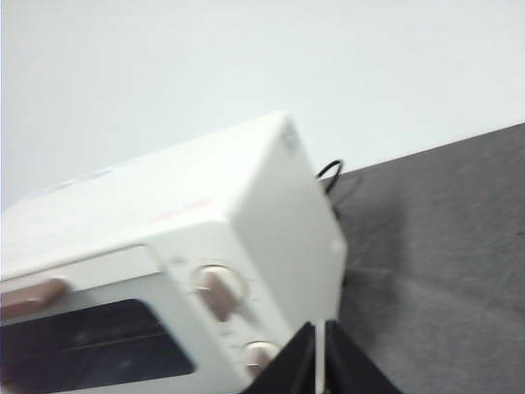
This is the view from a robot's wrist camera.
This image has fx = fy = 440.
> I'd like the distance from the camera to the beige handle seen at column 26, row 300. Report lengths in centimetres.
30.2
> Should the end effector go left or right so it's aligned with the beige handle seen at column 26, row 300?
left
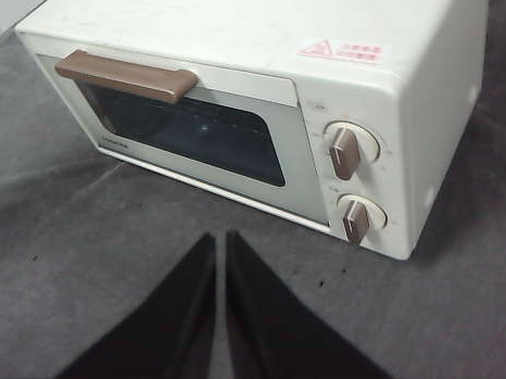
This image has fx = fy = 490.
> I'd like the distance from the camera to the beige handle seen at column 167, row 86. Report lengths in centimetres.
34.3
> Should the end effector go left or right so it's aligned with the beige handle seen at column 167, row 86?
left
